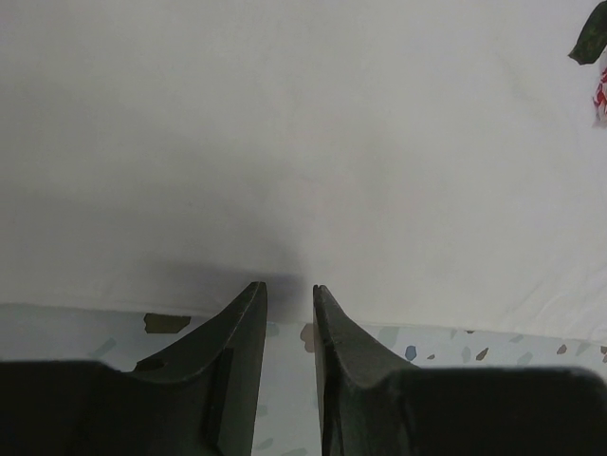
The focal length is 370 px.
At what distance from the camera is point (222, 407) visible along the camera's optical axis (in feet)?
0.237

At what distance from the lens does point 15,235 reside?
0.120 metres

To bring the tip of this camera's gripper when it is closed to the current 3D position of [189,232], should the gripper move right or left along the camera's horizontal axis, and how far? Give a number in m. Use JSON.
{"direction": "left", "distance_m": 0.038}

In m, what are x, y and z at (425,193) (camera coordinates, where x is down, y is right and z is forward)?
(-0.018, 0.056, 0.180)

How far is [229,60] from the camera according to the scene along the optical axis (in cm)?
13.3

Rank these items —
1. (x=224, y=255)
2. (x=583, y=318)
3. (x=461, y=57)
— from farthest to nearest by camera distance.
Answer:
(x=583, y=318) → (x=461, y=57) → (x=224, y=255)

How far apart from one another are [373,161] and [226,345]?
0.109 meters

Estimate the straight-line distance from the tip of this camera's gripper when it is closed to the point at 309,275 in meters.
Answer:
0.020

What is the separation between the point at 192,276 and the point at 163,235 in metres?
0.020

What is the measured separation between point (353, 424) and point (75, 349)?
0.125 metres

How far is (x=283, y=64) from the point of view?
0.141 meters

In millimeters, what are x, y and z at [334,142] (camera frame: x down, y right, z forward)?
(-37, 10, 156)

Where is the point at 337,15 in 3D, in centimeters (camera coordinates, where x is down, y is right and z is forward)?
(-8.5, 1.1, 14.4)

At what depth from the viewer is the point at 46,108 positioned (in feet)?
0.381

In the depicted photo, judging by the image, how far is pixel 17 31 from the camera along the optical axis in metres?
0.109

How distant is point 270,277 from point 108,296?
0.062 meters

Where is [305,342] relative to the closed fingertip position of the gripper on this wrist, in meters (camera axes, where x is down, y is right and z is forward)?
(0.028, 0.006, 0.025)

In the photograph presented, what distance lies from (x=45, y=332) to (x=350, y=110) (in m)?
0.143

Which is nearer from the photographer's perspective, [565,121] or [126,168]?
[126,168]

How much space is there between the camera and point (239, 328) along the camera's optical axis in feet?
0.314

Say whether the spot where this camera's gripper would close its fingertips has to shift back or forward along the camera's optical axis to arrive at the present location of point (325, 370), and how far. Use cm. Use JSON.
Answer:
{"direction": "back", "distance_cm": 6.3}

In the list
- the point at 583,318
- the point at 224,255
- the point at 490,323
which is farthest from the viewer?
the point at 583,318

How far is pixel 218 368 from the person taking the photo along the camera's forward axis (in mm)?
72

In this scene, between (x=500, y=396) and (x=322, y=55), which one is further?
(x=322, y=55)

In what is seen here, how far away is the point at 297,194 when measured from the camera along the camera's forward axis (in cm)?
15.5

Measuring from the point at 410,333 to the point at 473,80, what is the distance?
0.131 m

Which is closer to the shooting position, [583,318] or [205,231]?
[205,231]
